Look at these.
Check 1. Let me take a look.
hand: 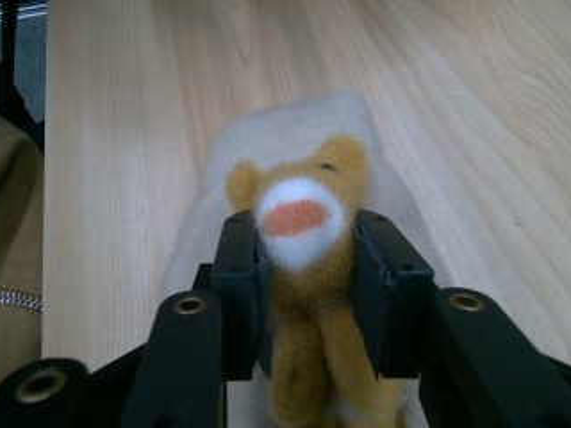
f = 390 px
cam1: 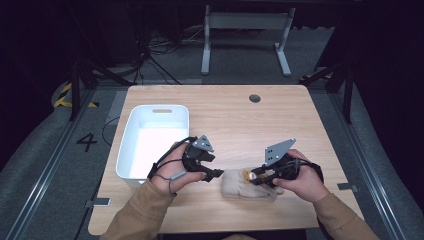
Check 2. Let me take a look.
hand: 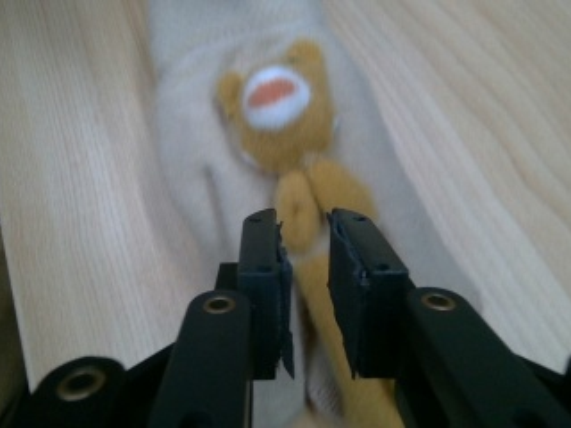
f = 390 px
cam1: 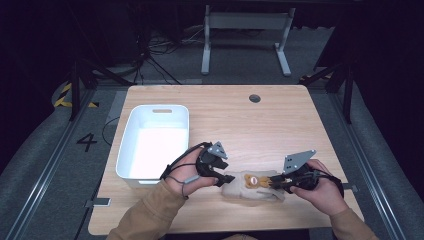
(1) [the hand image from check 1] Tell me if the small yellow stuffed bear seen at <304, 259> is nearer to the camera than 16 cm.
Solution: Yes
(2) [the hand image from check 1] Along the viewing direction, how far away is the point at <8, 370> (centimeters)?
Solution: Approx. 19.6 cm
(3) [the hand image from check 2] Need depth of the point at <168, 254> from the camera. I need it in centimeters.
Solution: Approx. 16.6 cm
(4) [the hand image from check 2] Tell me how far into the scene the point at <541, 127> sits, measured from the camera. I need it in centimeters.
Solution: Approx. 19.0 cm
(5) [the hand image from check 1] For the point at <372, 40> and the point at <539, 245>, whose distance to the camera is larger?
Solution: The point at <372, 40>
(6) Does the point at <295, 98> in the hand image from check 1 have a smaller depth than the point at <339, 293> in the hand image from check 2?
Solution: No
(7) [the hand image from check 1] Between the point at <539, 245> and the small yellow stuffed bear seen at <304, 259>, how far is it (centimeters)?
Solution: Approx. 16.1 cm
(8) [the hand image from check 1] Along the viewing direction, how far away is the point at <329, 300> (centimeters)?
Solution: Approx. 8.4 cm
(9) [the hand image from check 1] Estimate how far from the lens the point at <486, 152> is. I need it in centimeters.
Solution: Approx. 20.7 cm
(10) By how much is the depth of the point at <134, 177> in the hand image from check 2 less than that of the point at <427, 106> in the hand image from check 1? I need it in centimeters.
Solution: 4.3 cm
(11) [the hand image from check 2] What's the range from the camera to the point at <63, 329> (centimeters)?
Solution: Approx. 15.5 cm
